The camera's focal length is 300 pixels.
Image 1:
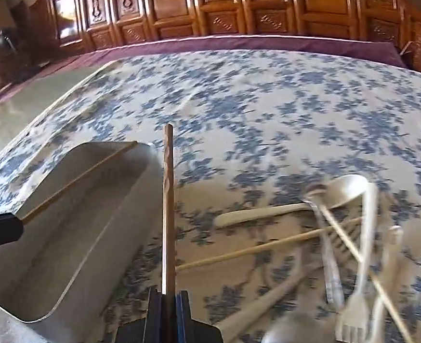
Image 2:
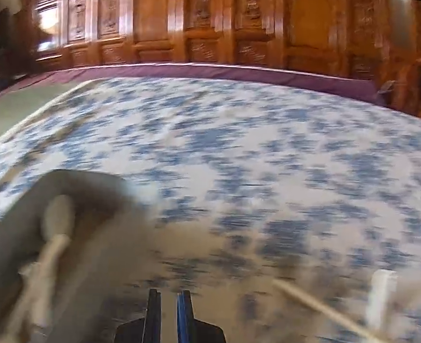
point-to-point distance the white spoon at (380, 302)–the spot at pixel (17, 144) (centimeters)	59.6
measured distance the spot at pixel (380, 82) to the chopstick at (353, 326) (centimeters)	117.4
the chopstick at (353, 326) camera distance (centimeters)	19.3
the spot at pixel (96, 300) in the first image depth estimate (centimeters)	20.7
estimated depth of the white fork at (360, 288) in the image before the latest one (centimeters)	20.1
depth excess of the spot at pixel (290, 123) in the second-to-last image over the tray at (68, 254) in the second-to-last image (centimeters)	12.4
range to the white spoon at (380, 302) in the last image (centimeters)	21.1
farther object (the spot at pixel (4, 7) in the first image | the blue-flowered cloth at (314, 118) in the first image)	spot at pixel (4, 7) in the first image
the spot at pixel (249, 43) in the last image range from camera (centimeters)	121.3
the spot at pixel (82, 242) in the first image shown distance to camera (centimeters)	28.2
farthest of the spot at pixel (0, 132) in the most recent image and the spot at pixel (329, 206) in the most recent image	spot at pixel (0, 132) in the most recent image
